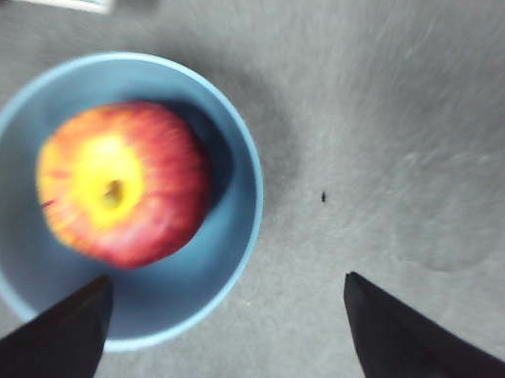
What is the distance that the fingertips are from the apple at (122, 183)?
0.070 m

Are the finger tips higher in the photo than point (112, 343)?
yes

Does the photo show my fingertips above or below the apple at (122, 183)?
below

